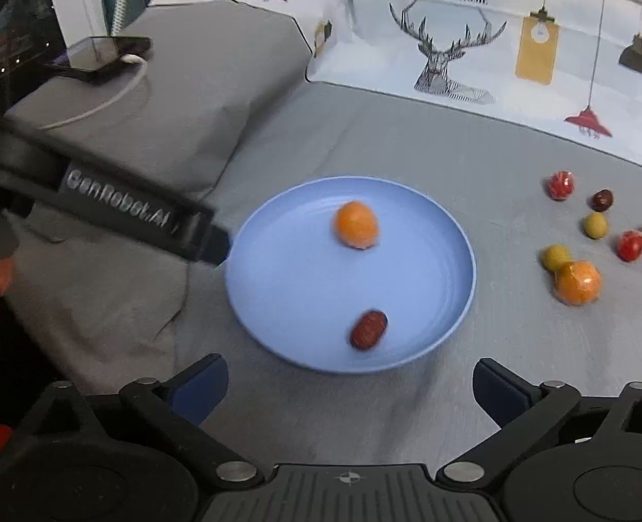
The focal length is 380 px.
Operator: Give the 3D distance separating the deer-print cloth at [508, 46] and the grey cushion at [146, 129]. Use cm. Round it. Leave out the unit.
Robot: 54
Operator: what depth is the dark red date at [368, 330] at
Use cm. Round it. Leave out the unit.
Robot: 27
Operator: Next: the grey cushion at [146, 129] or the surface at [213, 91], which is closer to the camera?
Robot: grey cushion at [146, 129]
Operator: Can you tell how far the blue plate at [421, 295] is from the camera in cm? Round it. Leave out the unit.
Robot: 30
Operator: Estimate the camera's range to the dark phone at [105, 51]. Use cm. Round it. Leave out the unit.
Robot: 32
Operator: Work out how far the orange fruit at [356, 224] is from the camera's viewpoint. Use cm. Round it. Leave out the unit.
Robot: 32
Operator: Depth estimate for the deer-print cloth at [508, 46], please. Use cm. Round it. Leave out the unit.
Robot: 49
